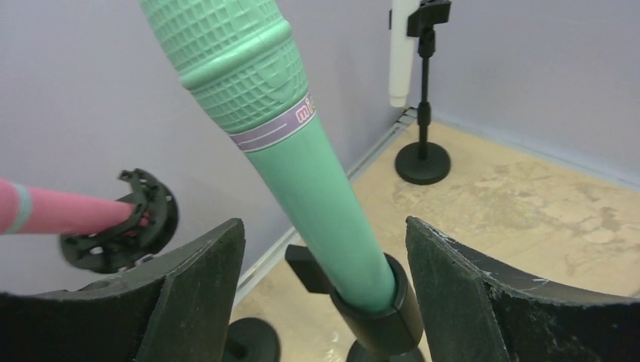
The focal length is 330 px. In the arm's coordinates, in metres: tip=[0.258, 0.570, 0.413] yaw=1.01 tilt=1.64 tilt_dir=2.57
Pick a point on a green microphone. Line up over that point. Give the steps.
Green microphone: at (302, 173)
Going straight down, the gripper lands at: (328, 262)
Error right in the image: about -0.002 m
Error up in the image: about 0.011 m
Image right, in the arm's axes = (cos(yaw), sin(yaw)) = (cos(1.01), sin(1.01)) = (0.532, 0.847)
Image up, in the arm's axes = (-sin(yaw), cos(yaw)) = (-0.847, 0.532)
Move = error right * image right + error up * image up = -0.002 * (0.532, 0.847) + 0.011 * (-0.847, 0.532) = (-0.010, 0.004) m
Goal = tip + move = (0.258, 0.570) + (-0.010, 0.004) = (0.248, 0.574) m
Distance to move = sqrt((-0.010)^2 + 0.004^2) = 0.011 m
Lined up already (within 0.02 m)? 0.011 < 0.02, so yes
